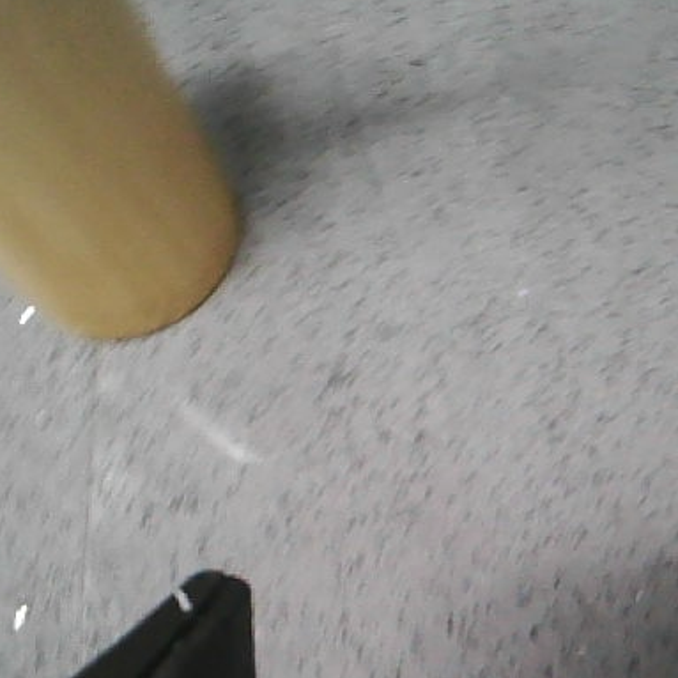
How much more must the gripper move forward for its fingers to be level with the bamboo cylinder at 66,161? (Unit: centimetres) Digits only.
14.5
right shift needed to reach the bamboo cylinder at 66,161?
no
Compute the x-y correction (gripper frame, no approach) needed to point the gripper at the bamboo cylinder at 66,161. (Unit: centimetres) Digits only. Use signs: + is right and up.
(-10.7, 4.5)
